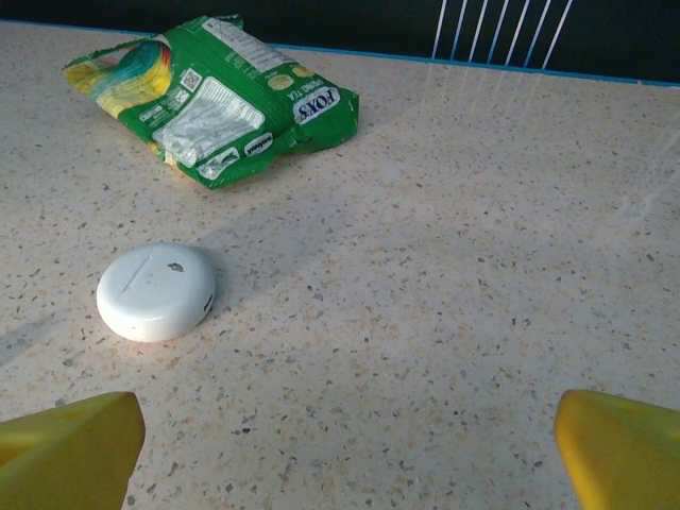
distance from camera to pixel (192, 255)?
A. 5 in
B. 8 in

B

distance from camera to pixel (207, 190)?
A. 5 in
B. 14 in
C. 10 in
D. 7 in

C

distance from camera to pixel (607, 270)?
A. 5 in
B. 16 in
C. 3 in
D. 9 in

D

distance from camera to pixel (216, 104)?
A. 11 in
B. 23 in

A

